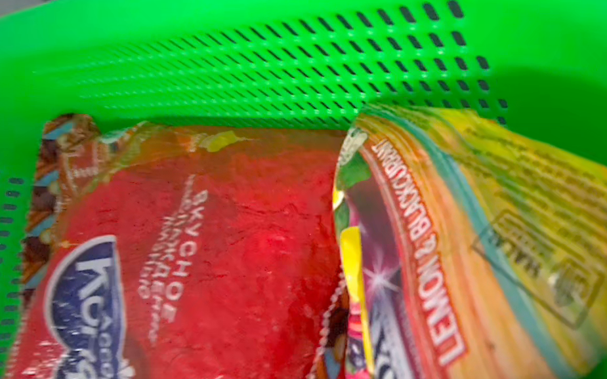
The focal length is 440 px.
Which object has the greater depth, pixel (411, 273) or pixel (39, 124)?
pixel (39, 124)
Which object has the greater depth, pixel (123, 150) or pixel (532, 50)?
pixel (123, 150)
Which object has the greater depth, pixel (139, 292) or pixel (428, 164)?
pixel (139, 292)
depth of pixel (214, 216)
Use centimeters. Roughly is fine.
19
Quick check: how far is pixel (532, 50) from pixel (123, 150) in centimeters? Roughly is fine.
20
